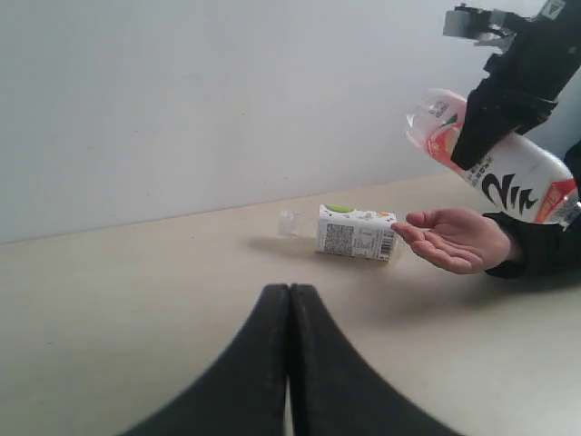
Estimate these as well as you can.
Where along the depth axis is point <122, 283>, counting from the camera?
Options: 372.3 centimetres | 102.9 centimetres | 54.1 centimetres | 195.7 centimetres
54.1 centimetres
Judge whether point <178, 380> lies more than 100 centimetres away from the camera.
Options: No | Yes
No
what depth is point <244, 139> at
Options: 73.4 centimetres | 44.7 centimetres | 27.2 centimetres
73.4 centimetres
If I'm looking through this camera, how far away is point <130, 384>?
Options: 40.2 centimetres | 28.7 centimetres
40.2 centimetres
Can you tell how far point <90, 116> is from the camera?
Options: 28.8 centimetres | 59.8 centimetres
59.8 centimetres
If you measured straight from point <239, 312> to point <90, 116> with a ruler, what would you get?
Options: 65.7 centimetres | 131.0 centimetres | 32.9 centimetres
32.9 centimetres
